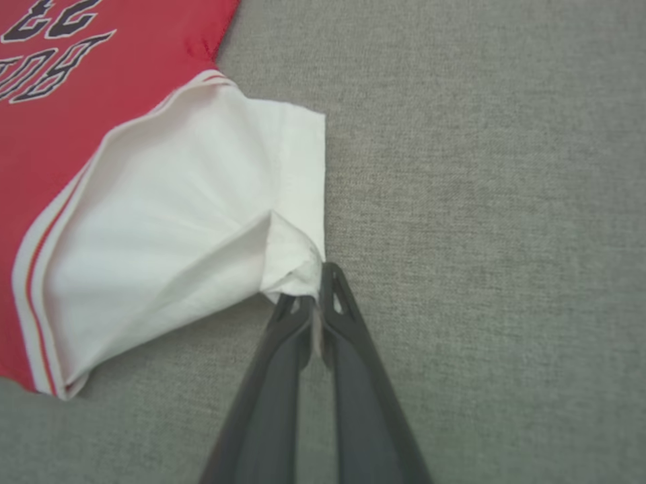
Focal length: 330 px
The spot at (568, 37) has a depth from the camera of 5.8 inches.
The camera sees the spot at (630, 424) at a depth of 3.7 inches.
Seen from the camera, the spot at (440, 232) lies at a depth of 4.6 inches.
The distance between the camera and the spot at (219, 104) comes out to 5.7 inches.
From the lens, the spot at (120, 218) is about 5.1 inches away.
